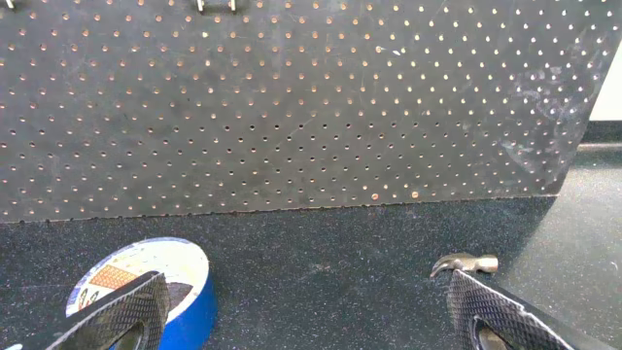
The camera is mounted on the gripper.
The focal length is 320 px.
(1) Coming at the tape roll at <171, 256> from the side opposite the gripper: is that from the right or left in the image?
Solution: left
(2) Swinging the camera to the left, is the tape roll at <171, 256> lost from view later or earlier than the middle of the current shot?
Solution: later
